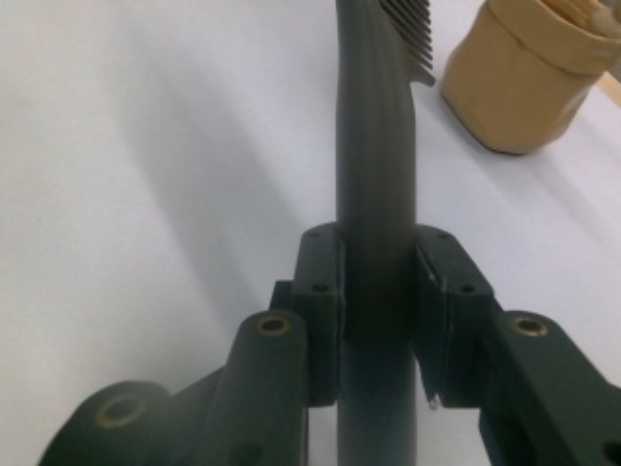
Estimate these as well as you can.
(1) The surface at <548, 96> vs the surface at <431, 251>, which is nearer the lens?
Solution: the surface at <431, 251>
(2) Give the depth of the surface at <123, 39> relative to the camera.
Solution: 222 mm
(3) So which is further, the surface at <65, 136> or the surface at <563, 428>?
Solution: the surface at <65, 136>
(4) Give me the depth of the surface at <575, 266>.
Solution: 216 mm
(5) Give an estimate of the distance between the surface at <563, 428> and the surface at <548, 96>.
Solution: 220 mm
(6) Kindly provide the distance between the surface at <123, 39> and the surface at <575, 266>.
Solution: 266 mm
(7) Let me know the depth of the surface at <189, 292>.
Solution: 158 mm
